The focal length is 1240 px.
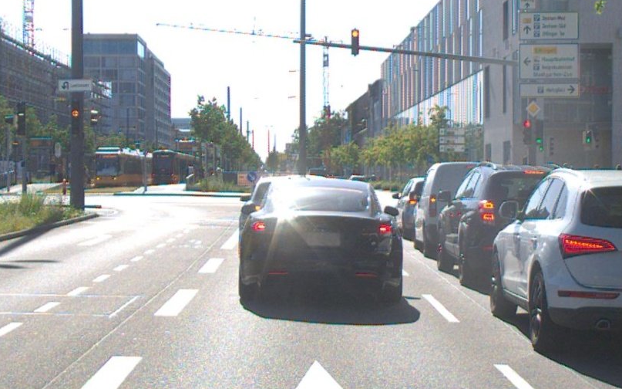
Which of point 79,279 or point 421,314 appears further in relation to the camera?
point 79,279

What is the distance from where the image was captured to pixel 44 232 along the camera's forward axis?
28.8 m

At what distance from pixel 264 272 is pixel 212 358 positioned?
4172 millimetres

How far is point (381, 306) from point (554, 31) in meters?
29.2

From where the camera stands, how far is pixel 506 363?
10304 mm

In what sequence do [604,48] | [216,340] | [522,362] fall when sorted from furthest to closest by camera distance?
[604,48], [216,340], [522,362]

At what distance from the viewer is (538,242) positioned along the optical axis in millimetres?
11713

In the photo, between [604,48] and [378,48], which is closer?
[378,48]

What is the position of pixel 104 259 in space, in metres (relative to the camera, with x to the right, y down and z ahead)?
(-3.52, 1.06, 21.25)

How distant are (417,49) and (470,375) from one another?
33.3m

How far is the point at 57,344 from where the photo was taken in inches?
427

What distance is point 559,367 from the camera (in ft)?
33.4

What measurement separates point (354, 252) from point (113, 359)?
4.87 metres

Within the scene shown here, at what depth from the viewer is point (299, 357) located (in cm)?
1028

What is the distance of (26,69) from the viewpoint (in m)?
42.1

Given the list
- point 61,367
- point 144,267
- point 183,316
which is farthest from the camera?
point 144,267

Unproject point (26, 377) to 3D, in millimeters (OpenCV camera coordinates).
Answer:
(-2083, 1275, 9161)

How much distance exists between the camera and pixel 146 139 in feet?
256

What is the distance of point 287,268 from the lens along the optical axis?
47.2ft

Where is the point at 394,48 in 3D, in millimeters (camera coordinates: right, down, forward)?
(2842, -4737, 42274)

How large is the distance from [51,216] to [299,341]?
2316 centimetres

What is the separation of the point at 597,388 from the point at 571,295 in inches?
63.9

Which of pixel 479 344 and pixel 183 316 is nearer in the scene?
pixel 479 344
